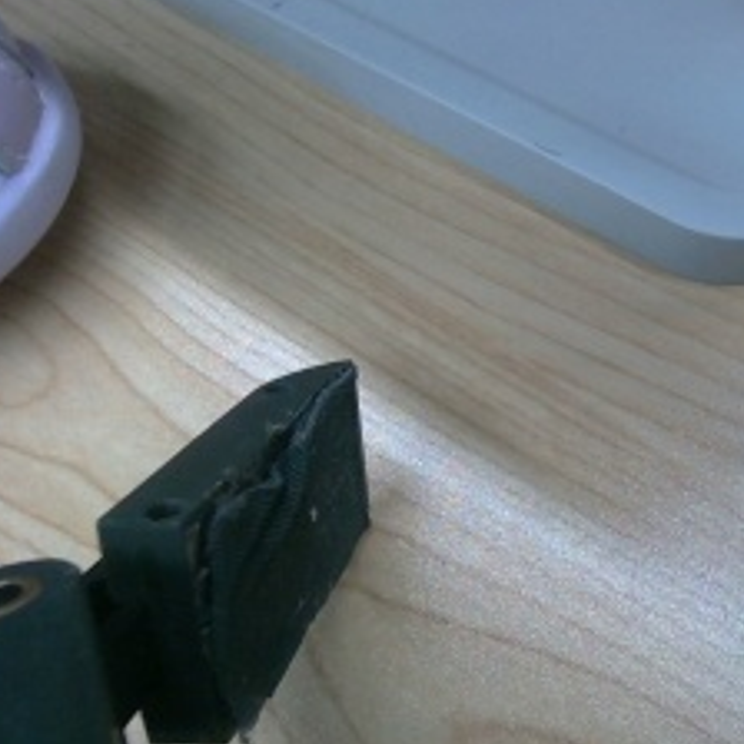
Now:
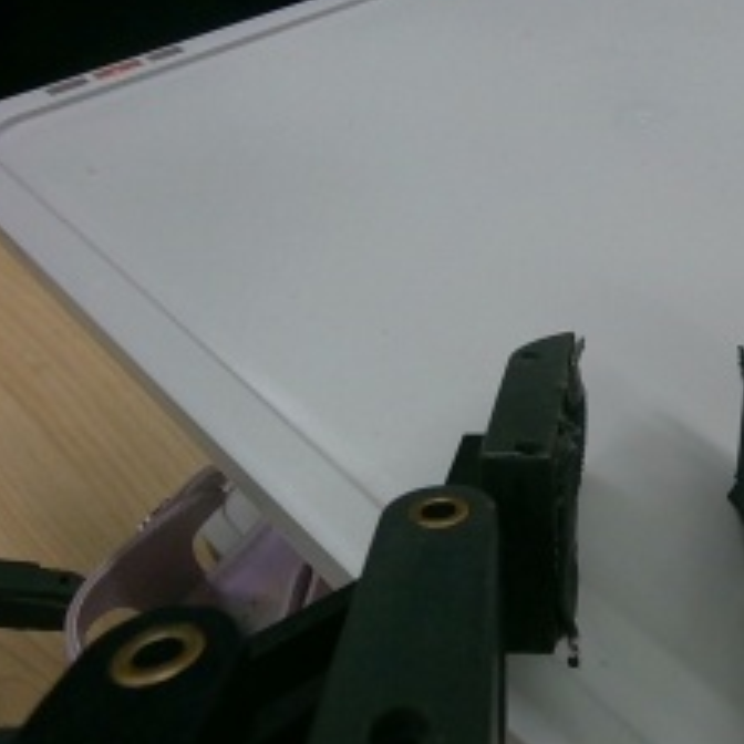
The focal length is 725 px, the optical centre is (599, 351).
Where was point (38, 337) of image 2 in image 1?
out of view
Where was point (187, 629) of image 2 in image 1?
on the gripper
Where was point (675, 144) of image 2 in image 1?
out of view
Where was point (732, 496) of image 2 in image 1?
on the gripper
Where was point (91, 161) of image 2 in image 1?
out of view
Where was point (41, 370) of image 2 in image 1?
out of view
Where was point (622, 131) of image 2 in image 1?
out of view
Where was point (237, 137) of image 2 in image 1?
out of view
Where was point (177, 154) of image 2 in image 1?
out of view
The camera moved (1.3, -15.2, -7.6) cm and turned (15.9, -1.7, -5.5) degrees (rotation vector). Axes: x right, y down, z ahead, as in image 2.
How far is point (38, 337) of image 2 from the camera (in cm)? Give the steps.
In image 1: out of view, so can't triangulate
Estimated depth ≈ 36.1 cm
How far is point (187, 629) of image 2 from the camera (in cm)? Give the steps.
In image 1: it moves with the camera, so can't triangulate
Estimated depth ≈ 5.7 cm
